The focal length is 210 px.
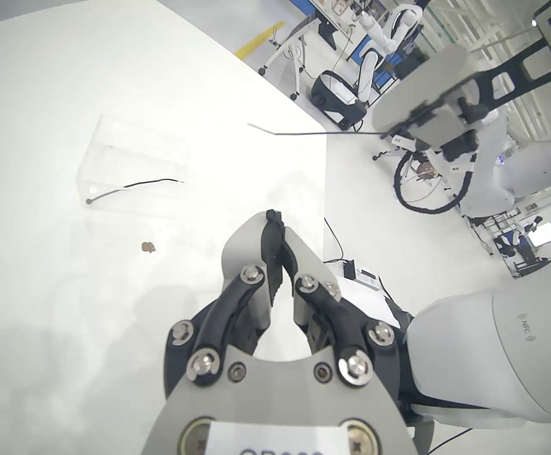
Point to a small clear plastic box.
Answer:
(129, 172)

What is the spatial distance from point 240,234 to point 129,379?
174 millimetres

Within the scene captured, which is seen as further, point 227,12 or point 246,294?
point 227,12

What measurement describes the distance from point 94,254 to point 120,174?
0.328ft

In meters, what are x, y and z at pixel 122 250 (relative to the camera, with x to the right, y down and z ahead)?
(-0.159, 0.024, 0.201)

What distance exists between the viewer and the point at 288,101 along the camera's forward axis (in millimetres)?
588

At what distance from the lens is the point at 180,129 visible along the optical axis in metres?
0.312

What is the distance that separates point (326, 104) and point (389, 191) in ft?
3.995

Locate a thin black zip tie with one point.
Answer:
(145, 182)

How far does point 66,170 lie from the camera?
0.663 feet

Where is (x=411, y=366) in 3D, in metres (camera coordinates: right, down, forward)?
(0.262, 0.280, 0.394)

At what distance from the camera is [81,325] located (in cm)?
15.9

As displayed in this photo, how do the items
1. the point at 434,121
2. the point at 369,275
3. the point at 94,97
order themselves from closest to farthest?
1. the point at 434,121
2. the point at 94,97
3. the point at 369,275

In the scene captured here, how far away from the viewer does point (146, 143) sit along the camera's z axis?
26.9 cm

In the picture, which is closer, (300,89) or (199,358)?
(199,358)

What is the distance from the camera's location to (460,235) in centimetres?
293.5

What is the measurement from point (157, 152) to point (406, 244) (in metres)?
2.249

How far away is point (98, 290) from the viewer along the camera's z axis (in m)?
0.176

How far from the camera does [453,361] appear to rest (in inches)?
12.03
